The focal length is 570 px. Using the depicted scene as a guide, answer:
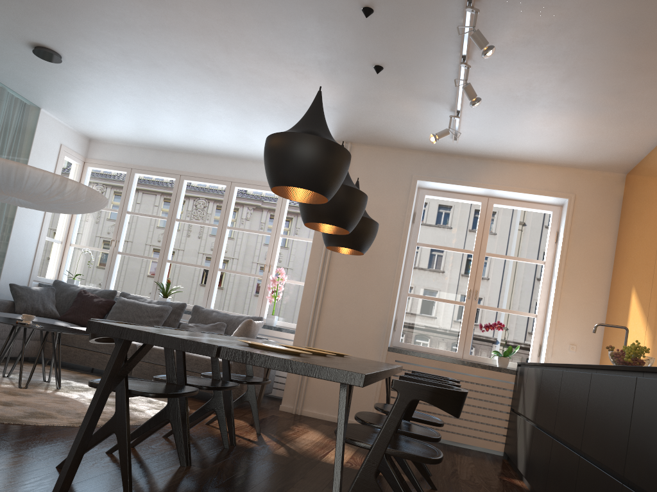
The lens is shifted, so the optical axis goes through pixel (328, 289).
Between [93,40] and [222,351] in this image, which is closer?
[222,351]

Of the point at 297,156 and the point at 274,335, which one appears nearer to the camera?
the point at 297,156

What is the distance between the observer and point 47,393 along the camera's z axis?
13.7 ft

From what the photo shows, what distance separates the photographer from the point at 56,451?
2.75m

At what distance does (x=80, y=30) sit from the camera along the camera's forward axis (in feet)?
14.5

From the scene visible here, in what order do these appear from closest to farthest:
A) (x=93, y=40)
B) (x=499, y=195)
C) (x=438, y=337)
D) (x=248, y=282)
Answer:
(x=93, y=40) → (x=499, y=195) → (x=438, y=337) → (x=248, y=282)

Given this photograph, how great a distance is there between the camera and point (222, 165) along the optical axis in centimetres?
709

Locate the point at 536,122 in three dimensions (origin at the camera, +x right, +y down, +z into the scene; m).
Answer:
(1.67, -1.34, 4.56)

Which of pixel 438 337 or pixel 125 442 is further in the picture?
pixel 438 337

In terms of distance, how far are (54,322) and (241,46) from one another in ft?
11.3

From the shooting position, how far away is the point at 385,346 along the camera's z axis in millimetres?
5486

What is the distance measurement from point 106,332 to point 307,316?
3.58 m

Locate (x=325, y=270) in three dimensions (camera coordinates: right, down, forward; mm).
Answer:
(-29, -186, 5665)

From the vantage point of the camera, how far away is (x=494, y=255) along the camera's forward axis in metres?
5.66

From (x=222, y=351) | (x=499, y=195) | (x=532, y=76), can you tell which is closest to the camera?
(x=222, y=351)

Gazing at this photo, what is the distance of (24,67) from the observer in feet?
17.7

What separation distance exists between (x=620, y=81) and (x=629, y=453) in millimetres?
2683

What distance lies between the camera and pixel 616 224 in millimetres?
5258

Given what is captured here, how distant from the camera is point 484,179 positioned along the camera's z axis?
18.1 ft

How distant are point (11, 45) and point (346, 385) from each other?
4728mm

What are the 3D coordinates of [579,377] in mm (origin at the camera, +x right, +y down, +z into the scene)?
(1321, 470, 2993)

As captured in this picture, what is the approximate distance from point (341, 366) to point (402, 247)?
11.5ft

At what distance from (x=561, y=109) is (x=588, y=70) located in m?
0.59
